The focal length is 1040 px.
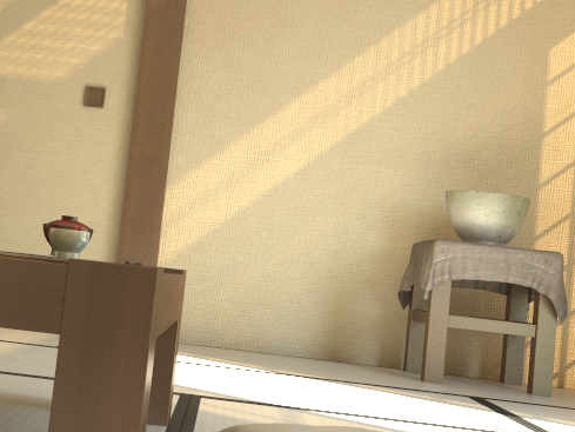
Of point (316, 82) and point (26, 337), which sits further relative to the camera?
point (316, 82)

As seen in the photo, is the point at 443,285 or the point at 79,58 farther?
the point at 79,58

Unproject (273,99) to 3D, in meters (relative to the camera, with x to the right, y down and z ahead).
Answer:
(-0.07, -0.57, 5.11)

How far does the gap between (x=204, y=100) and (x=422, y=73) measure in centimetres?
107

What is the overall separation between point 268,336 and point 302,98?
3.81 ft

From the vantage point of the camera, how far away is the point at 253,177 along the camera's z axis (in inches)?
200

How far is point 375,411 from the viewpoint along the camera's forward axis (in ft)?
10.3

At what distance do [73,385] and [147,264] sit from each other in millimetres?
3506

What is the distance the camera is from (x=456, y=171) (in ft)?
16.9

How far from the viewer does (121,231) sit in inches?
195

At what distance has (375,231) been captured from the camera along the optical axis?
510 centimetres

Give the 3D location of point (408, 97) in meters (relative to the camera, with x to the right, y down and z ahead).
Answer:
(0.58, -0.58, 5.15)

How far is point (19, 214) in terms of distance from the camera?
16.4 ft

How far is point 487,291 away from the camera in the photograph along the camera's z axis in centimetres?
511

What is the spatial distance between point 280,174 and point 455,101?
3.01 feet

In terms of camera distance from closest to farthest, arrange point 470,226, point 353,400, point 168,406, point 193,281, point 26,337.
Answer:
point 168,406 < point 353,400 < point 26,337 < point 470,226 < point 193,281

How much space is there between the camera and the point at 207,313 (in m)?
5.03

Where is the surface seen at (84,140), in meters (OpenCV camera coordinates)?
(-1.00, -0.37, 5.05)

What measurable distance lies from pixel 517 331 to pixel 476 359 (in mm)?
662

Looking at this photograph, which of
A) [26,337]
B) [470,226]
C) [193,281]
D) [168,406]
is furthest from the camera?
[193,281]

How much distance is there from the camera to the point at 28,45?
5.06m

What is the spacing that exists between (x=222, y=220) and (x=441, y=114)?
118 cm

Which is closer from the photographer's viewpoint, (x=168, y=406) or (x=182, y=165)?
(x=168, y=406)
